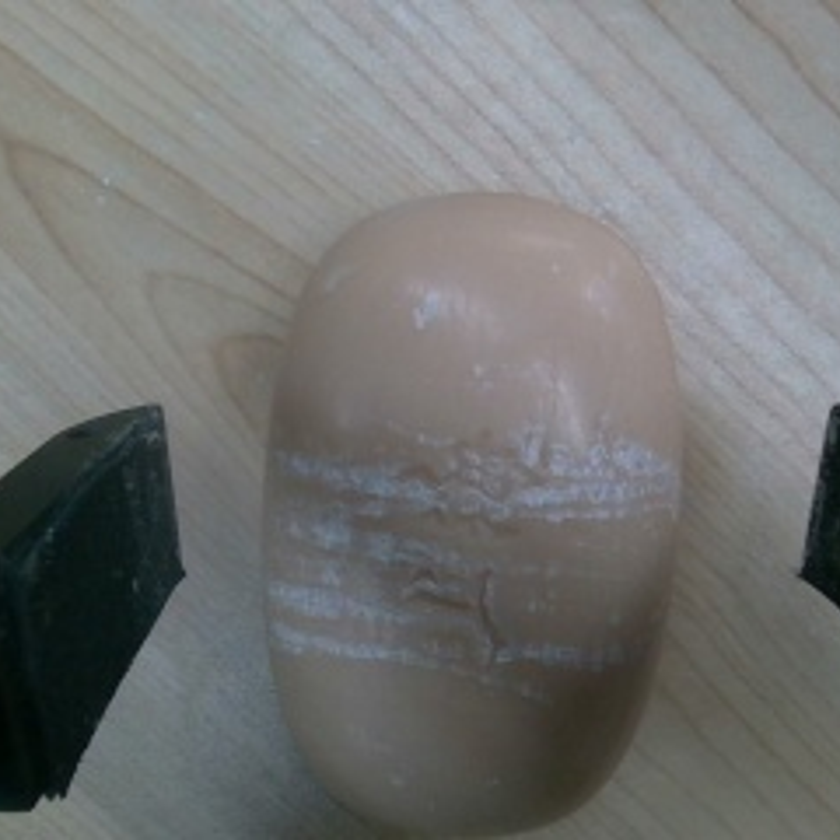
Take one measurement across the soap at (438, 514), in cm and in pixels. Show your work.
Real size ≈ 5.6 cm
Opposite edges: (264, 514), (677, 514)
Size in the image = 677 − 264 = 413 px
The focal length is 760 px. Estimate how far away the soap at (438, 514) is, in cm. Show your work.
Distance = focal length × real size ÷ size in the image = 760 × 5.6 ÷ 413 = 10.3 cm
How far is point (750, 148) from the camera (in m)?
0.12
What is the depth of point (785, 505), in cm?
12.1
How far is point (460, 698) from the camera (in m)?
0.10
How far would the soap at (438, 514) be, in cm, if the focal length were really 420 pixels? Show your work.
Distance = focal length × real size ÷ size in the image = 420 × 5.6 ÷ 413 = 5.7 cm
